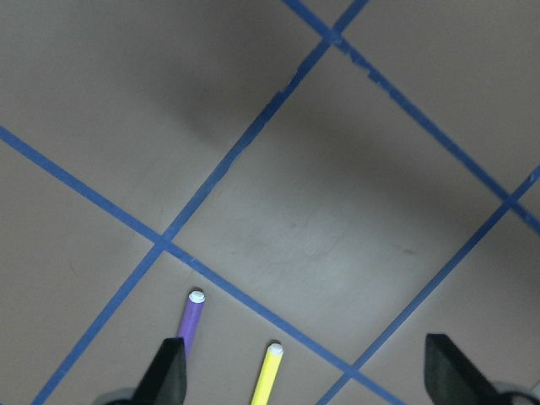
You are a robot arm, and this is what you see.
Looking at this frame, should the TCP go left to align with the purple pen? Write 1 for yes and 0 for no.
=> 1
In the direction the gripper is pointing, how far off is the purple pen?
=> 18.3 centimetres more.
